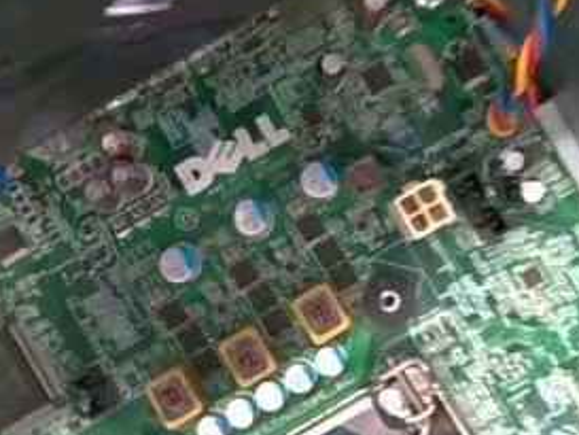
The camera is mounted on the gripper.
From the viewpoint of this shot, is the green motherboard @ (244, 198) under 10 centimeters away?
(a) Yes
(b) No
b
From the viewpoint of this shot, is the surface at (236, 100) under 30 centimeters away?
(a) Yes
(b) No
a
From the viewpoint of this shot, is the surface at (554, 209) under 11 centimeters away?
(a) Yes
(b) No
b
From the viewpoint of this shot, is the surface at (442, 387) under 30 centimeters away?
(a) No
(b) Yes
b
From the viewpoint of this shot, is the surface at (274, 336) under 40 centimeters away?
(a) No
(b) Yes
b
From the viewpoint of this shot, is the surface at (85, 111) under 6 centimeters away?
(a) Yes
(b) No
b
